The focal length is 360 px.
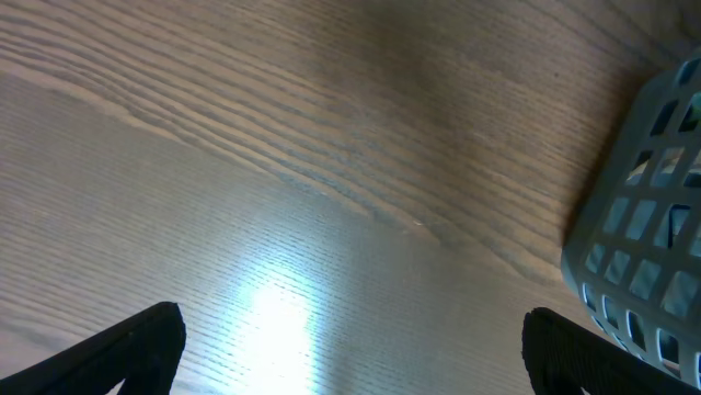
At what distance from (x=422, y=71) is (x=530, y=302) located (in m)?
0.213

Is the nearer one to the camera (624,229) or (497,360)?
(624,229)

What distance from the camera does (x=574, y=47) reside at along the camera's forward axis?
0.916 feet

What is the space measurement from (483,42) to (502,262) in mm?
178

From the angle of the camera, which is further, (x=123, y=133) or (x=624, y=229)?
(x=123, y=133)

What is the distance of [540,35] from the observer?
277mm

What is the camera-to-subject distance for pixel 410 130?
0.281m

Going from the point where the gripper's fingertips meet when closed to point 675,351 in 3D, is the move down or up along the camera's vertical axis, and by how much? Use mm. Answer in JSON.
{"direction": "down", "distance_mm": 42}

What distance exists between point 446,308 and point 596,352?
24.3cm

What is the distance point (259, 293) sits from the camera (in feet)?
0.956

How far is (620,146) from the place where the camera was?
0.275m

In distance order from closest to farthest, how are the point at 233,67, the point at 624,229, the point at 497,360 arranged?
1. the point at 624,229
2. the point at 233,67
3. the point at 497,360

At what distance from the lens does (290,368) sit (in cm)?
30.0

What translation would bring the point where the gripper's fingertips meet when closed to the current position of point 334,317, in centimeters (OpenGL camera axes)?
(-1.4, -6.5, -20.1)

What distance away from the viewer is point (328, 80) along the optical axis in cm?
27.4

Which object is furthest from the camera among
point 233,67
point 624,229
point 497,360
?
point 497,360

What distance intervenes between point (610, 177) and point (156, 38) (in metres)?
0.362

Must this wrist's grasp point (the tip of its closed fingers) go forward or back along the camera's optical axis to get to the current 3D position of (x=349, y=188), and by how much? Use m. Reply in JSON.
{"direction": "forward", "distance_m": 0.189}

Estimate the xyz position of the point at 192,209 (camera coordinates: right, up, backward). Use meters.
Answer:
(-0.127, -0.008, -0.281)

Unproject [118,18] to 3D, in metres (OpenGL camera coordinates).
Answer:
(-0.175, 0.135, -0.263)

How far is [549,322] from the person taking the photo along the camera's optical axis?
83 mm

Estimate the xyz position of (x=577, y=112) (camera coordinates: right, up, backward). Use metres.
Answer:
(0.182, 0.070, -0.285)

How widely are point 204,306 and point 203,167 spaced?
0.374 ft

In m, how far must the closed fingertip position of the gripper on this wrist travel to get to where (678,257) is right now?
0.196

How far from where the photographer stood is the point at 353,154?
0.924ft
